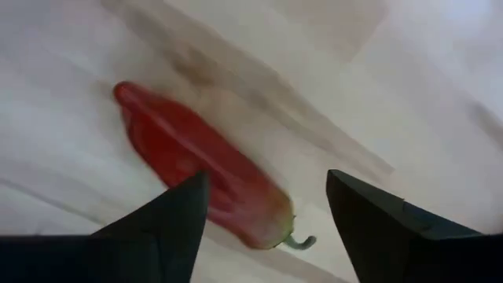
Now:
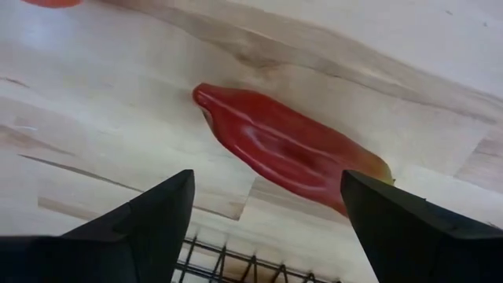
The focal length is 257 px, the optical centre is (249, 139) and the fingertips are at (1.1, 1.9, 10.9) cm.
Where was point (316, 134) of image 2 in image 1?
[234, 160]
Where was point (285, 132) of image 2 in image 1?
[205, 152]
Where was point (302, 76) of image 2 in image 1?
[234, 102]
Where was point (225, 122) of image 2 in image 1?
[143, 127]
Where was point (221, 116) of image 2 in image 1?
[140, 120]
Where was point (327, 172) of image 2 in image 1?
[237, 200]
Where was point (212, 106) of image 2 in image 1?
[133, 108]
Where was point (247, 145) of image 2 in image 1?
[162, 156]
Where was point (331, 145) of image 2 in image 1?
[246, 174]
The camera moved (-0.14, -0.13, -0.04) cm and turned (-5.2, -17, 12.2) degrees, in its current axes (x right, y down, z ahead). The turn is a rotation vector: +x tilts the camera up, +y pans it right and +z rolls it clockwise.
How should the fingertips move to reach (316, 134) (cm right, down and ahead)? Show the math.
Same point in image 1: (234, 160)
Lens distortion: small
Without the rotation = (234, 160) rotated by (5.2, 17, -12.2) degrees = (313, 131)
Disparity in x = 313 − 316 = -3 px, too small to triangulate
Estimated depth ≈ 14.7 cm
Right of the camera = (x − centre x) × depth ÷ focal length = (316 − 249) × 14.7 ÷ 257 = 3.8 cm
Down from the camera = (y − centre y) × depth ÷ focal length = (134 − 139) × 14.7 ÷ 257 = -0.3 cm
Offset = (right, down, depth) − fingertips = (3.8, -0.3, 14.7) − (1.1, 1.9, 10.9) = (2.7, -2.2, 3.8) cm
Between the fingers? no
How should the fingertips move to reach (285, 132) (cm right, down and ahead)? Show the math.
Same point in image 1: (205, 152)
Lens distortion: small
Without the rotation = (205, 152) rotated by (5.2, 17, -12.2) degrees = (283, 129)
Disparity in y = 129 − 132 = -3 px, too small to triangulate
Estimated depth ≈ 14.2 cm
Right of the camera = (x − centre x) × depth ÷ focal length = (285 − 249) × 14.2 ÷ 257 = 2.0 cm
Down from the camera = (y − centre y) × depth ÷ focal length = (132 − 139) × 14.2 ÷ 257 = -0.4 cm
Offset = (right, down, depth) − fingertips = (2.0, -0.4, 14.2) − (1.1, 1.9, 10.9) = (0.9, -2.3, 3.3) cm
Between the fingers? no
